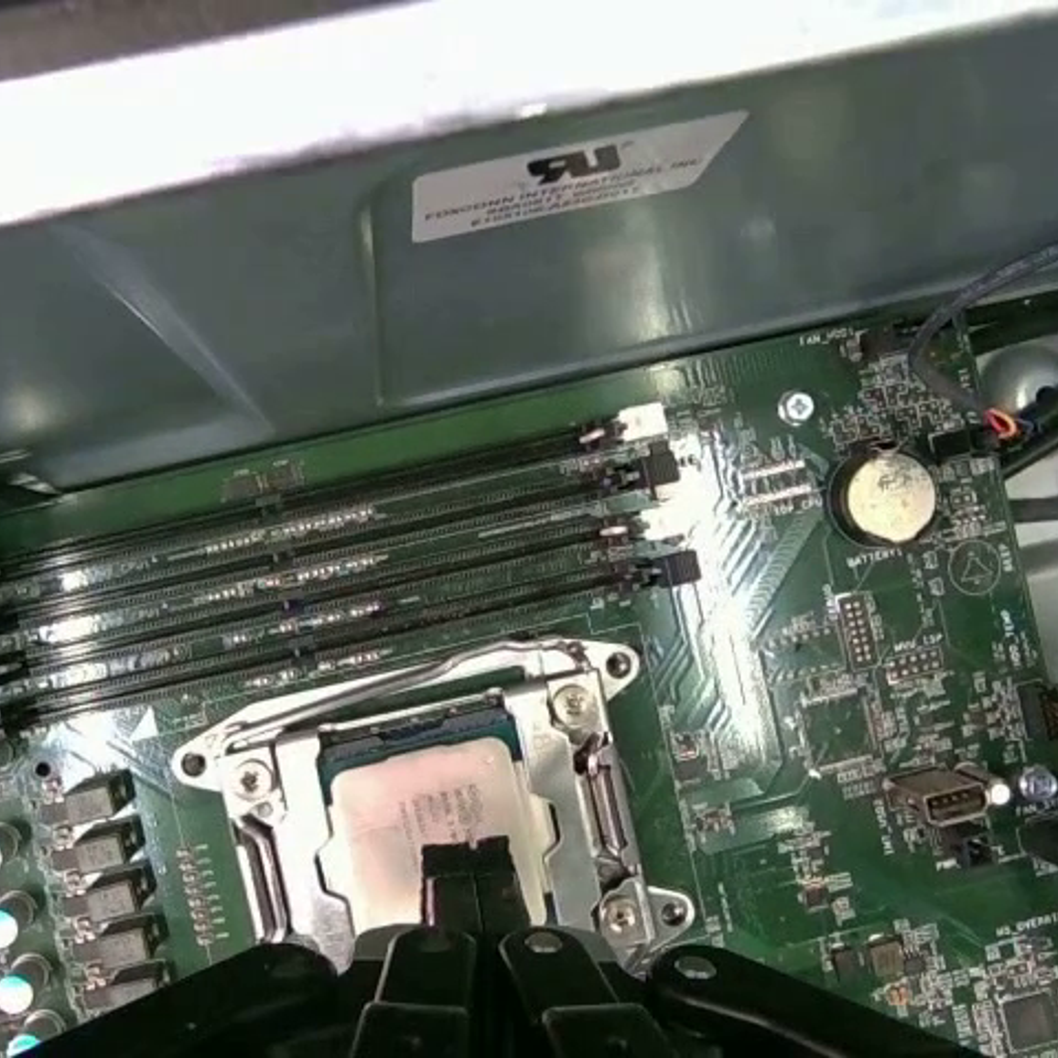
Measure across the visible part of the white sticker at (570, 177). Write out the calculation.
Physical span ≈ 3.0 cm
Endpoints: (414, 210), (722, 146)
Apparent span = √((722 − 414)² + (210 − 146)²) = 315 px
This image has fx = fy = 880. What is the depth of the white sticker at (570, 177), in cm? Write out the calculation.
Distance from the camera = focal length × physical span ÷ apparent span = 880 × 3.0 ÷ 315 = 8.4 cm
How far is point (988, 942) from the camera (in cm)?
19.4
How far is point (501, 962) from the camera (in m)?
0.110
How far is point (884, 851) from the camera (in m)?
0.193
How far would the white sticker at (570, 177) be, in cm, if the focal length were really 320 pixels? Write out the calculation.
Distance from the camera = focal length × physical span ÷ apparent span = 320 × 3.0 ÷ 315 = 3.0 cm
